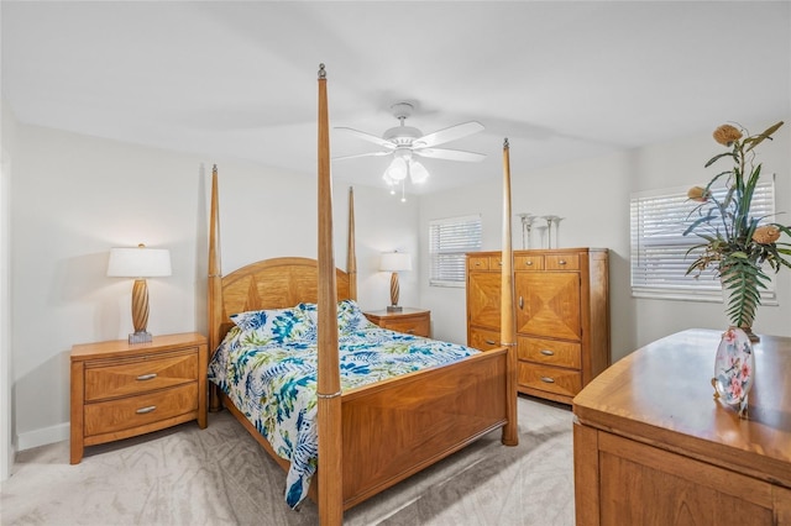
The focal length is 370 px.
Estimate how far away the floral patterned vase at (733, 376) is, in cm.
95.2
